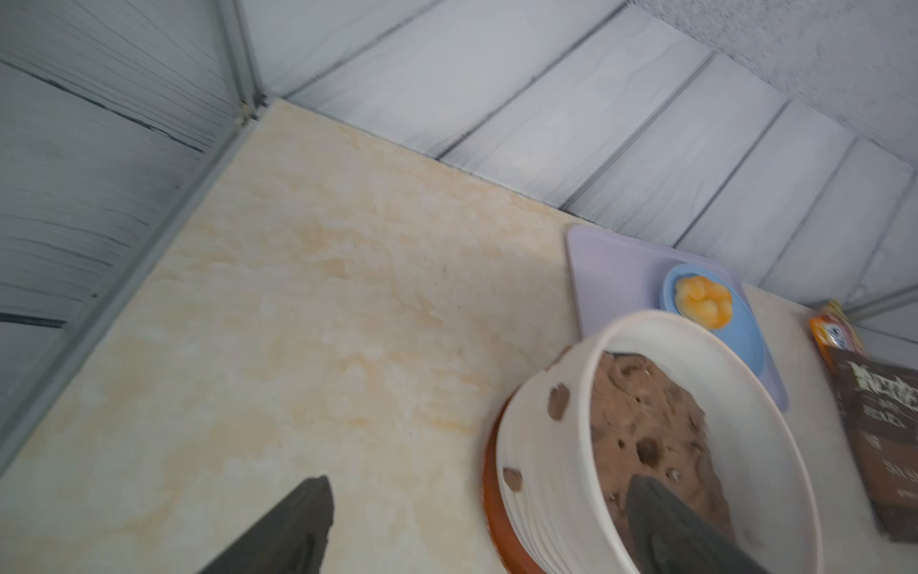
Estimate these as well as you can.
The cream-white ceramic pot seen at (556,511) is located 15 centimetres from the end effector's fingertips.
